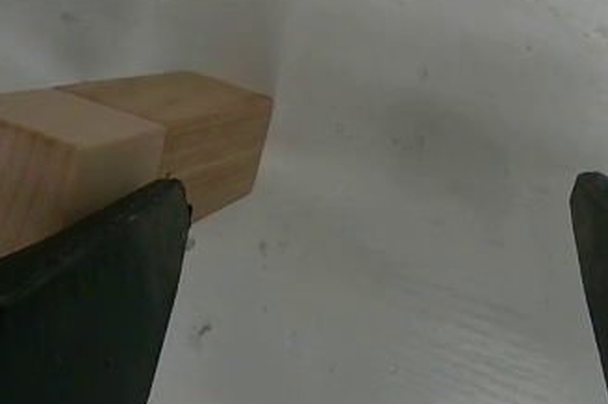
The horizontal offset in the image from the tool tip to the small tan block at (32, 160) is 2.4 inches left.
The small tan block at (32, 160) lies at roughly 5.0 inches from the camera.
